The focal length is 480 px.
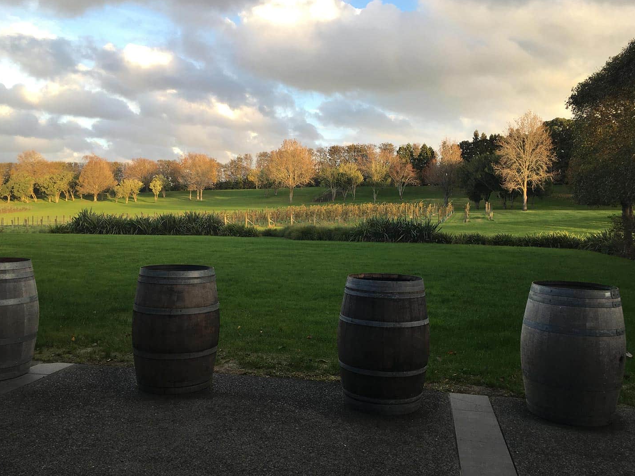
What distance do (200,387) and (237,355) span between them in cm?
132

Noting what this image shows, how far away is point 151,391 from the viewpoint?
4578 millimetres

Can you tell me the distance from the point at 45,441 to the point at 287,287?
745 cm

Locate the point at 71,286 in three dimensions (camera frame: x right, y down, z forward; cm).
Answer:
(-536, 105, 1053)

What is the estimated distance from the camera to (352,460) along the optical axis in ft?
11.2

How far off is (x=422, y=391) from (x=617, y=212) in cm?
5134

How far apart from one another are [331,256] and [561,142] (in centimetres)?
6417

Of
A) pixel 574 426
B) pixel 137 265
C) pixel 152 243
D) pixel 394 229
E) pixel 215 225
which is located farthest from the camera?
pixel 215 225

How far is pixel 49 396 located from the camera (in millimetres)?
4489

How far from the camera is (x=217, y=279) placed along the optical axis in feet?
38.6

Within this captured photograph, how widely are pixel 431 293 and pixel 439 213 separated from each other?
110 feet

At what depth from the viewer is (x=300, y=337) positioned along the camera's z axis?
693cm

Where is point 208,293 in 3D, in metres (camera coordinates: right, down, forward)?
(-1.05, 0.54, 4.67)

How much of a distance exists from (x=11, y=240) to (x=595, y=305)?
24.0 m

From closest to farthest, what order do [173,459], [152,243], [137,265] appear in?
[173,459] < [137,265] < [152,243]

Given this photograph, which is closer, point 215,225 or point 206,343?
point 206,343

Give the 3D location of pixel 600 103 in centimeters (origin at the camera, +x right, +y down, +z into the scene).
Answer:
(1360, -647, 2326)

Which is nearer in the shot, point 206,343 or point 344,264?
point 206,343

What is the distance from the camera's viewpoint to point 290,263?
14995 mm

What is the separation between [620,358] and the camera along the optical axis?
404 cm

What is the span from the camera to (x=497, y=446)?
3.68 meters

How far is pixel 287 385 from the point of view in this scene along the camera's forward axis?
16.1ft

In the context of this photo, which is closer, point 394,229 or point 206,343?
point 206,343
